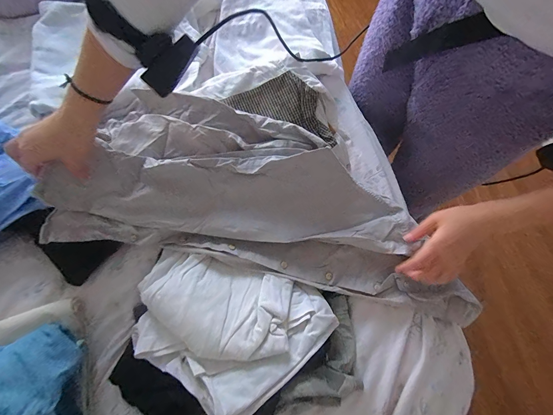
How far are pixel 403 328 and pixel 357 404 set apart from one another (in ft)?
0.439

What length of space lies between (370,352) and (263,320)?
0.597 ft

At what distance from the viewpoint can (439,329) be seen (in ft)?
1.577

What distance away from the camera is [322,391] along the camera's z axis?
426mm

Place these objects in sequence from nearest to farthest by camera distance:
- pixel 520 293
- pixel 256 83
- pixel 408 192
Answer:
pixel 256 83, pixel 408 192, pixel 520 293

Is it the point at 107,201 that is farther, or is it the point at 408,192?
the point at 408,192

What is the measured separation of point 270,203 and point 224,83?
23.0 centimetres

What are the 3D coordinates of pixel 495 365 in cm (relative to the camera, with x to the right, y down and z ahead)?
(86.5, 62.3, 113.1)

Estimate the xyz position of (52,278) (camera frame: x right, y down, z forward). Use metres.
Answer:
(-0.366, 0.116, 0.503)

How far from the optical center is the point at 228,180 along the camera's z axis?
483 mm

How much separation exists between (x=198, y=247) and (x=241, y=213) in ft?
0.290

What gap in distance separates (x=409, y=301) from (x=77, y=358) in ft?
1.595

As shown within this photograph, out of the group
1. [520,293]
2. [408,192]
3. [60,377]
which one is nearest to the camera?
[60,377]

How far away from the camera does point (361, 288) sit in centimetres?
47.4

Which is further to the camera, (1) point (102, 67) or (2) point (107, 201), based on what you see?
(2) point (107, 201)

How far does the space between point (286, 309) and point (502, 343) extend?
47.64 inches

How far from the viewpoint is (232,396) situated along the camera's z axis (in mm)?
389

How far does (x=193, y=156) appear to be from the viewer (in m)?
0.480

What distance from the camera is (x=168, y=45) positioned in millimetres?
315

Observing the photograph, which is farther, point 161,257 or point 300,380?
point 161,257

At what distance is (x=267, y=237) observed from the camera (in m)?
0.484

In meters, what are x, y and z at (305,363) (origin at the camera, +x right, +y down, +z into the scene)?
(0.042, 0.224, 0.425)

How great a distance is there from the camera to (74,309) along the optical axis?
0.482 m
